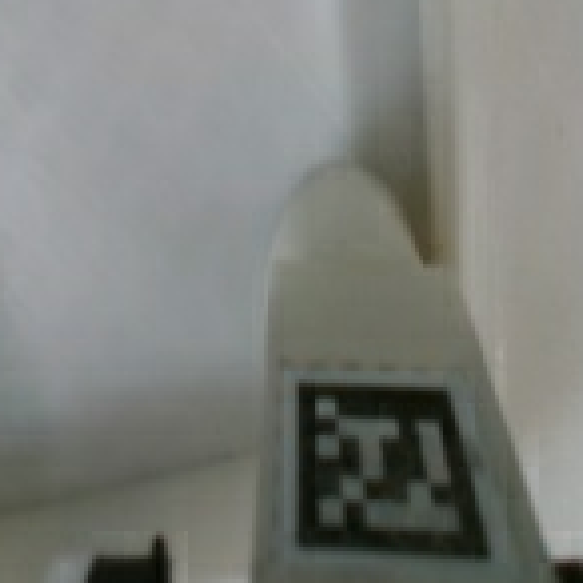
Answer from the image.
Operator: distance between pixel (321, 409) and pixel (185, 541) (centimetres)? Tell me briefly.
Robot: Straight-line distance, pixel (321, 409) to pixel (185, 541): 6.7 centimetres.
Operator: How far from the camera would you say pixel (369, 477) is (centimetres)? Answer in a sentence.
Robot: Pixel (369, 477) has a depth from the camera of 7.1 centimetres.
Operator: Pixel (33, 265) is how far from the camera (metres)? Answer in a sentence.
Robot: The depth of pixel (33, 265) is 0.134 metres.
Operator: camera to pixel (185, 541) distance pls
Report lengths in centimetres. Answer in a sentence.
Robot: From the viewpoint of this photo, pixel (185, 541) is 13.5 centimetres away.
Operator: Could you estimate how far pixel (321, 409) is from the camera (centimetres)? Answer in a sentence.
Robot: Pixel (321, 409) is at a depth of 7.7 centimetres.
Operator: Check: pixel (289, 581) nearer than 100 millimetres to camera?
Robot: yes
